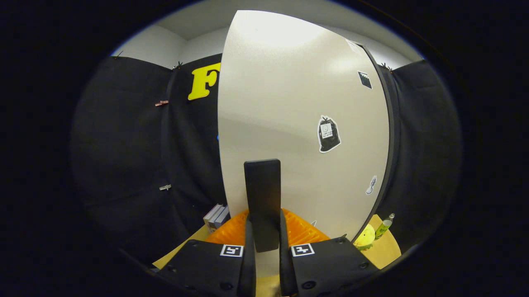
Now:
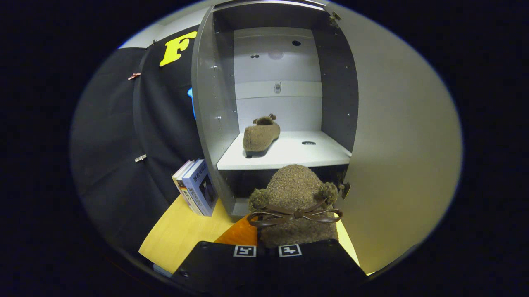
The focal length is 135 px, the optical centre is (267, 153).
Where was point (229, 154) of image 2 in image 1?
hidden
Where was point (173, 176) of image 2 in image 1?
[205, 218]
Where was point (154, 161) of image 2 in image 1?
[178, 192]
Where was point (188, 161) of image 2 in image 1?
[217, 205]
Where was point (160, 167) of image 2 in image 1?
[184, 198]
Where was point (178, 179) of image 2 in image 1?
[210, 221]
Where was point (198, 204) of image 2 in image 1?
hidden
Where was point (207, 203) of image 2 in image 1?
hidden
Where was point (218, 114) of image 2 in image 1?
hidden
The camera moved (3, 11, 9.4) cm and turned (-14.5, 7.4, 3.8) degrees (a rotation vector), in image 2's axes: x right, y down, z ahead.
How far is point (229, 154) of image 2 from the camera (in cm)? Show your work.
In image 1: hidden, so can't triangulate
Depth ~ 34.7 cm
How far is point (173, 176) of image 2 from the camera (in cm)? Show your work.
In image 1: (205, 218)
Lens distortion: too large to triangulate
Depth ~ 40.3 cm
